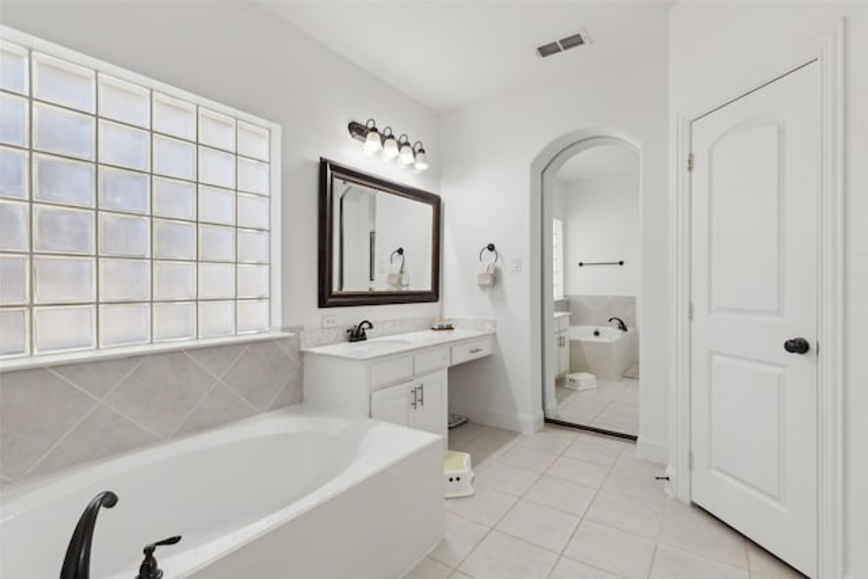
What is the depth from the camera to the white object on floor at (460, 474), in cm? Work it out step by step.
Edges: (457, 450), (458, 498)
Actual size across the view ~ 26.2 cm
Apparent size = sqrt((458 - 457)**2 + (498 - 450)**2) = 48 px
Focal length ~ 410 px
Distance = focal length * actual size / apparent size = 410 * 26.2 / 48 = 223.8 cm
